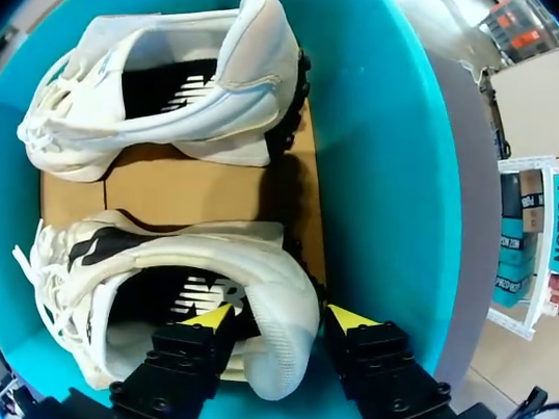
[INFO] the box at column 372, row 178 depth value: 10 cm
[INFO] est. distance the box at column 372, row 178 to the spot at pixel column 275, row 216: 10 cm
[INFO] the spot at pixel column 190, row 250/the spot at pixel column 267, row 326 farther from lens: the spot at pixel column 190, row 250
